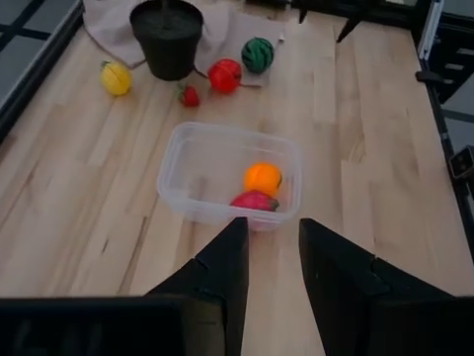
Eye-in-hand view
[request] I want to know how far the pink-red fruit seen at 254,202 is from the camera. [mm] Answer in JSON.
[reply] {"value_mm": 418}
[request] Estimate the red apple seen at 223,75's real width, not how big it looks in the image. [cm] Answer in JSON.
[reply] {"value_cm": 5.5}
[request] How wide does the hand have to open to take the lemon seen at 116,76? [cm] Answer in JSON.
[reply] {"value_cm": 4.9}
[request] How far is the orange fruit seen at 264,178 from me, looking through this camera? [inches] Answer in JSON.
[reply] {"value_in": 17.5}
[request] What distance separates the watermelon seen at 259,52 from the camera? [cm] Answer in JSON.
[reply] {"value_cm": 58.0}
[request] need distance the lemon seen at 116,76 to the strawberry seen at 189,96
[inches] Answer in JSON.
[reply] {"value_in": 4.9}
